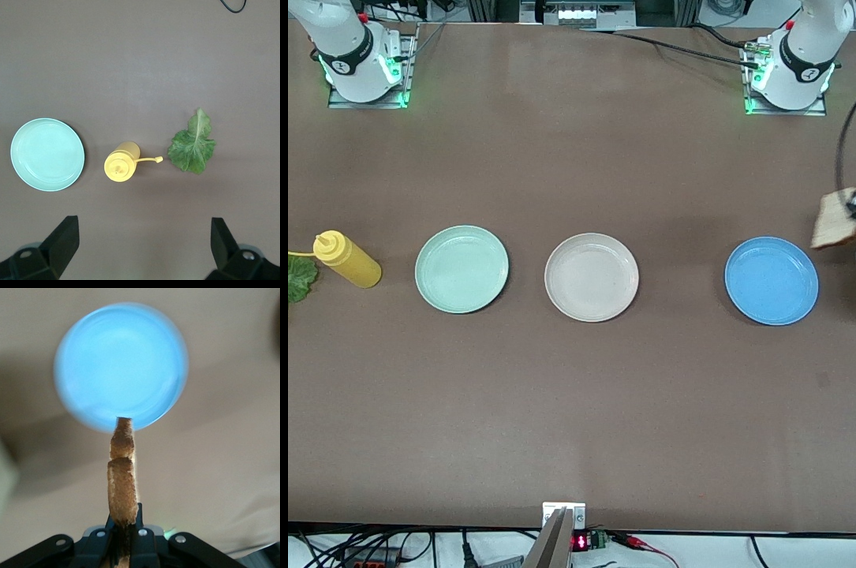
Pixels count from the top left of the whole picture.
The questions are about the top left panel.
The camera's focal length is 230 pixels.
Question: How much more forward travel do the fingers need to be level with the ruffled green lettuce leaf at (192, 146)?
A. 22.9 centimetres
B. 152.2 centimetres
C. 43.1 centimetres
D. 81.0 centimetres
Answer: C.

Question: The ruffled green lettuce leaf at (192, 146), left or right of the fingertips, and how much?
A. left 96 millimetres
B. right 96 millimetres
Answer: B.

